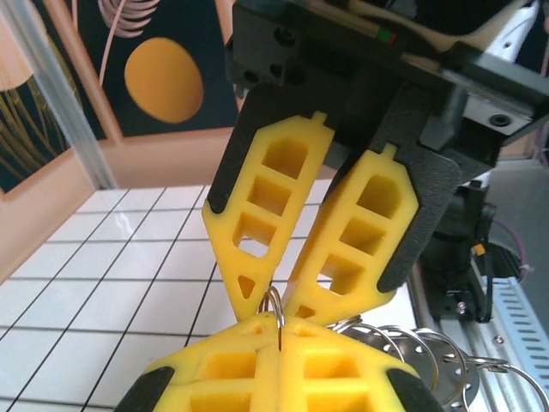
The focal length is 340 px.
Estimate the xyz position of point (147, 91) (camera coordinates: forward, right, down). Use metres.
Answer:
(0.757, -0.282, -0.261)

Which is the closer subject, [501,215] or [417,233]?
[417,233]

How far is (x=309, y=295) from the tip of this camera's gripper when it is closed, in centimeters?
1.3

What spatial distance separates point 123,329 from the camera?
0.49 metres

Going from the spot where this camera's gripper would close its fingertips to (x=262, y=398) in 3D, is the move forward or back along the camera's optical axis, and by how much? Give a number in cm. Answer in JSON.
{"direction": "back", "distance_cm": 3.8}

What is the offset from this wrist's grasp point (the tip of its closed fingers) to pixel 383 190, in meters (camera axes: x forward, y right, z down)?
(0.003, 0.030, -0.039)

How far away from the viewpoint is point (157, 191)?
80.9 cm

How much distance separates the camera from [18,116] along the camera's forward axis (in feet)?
2.27

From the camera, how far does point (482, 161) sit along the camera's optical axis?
114mm

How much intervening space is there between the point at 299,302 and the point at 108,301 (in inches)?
21.09

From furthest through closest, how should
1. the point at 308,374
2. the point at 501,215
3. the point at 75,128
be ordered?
the point at 75,128 > the point at 501,215 > the point at 308,374

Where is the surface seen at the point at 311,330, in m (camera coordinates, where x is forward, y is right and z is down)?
(0.081, 0.009, 0.029)

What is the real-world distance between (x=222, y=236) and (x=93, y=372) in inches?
18.08

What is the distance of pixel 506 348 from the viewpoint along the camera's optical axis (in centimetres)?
38.5

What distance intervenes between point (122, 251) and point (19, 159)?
0.30m

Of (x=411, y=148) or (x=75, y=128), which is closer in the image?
(x=411, y=148)

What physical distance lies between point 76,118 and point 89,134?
4.7 cm

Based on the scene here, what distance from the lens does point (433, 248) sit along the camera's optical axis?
45.3cm

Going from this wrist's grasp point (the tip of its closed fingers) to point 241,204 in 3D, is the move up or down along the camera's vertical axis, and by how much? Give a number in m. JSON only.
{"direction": "up", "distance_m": 0.035}

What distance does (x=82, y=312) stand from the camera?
0.53 m

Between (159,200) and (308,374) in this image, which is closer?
(308,374)

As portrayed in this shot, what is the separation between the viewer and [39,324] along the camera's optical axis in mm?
521

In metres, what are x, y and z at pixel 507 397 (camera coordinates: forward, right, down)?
(0.346, 0.241, 0.195)

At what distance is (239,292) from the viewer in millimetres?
95

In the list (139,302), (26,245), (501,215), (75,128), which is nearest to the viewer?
(139,302)

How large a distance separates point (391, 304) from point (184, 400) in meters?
0.45

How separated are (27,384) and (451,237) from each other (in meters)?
0.58
